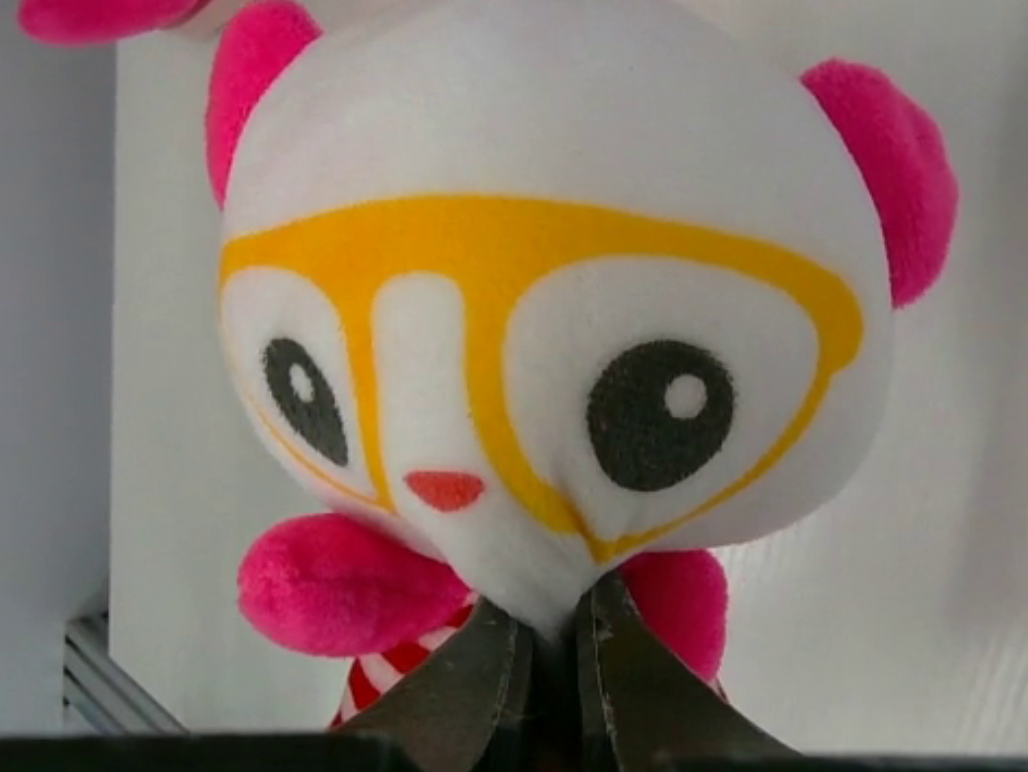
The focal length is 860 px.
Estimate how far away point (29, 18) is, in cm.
40.6
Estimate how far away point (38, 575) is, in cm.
67.9
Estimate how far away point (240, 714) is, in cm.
53.7
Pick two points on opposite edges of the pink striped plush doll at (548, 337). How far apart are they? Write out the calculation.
Physical size ~ 9.1 cm
Edges: (229, 361), (891, 313)
Size in the image = sqrt((891 - 229)**2 + (361 - 313)**2) = 664 px
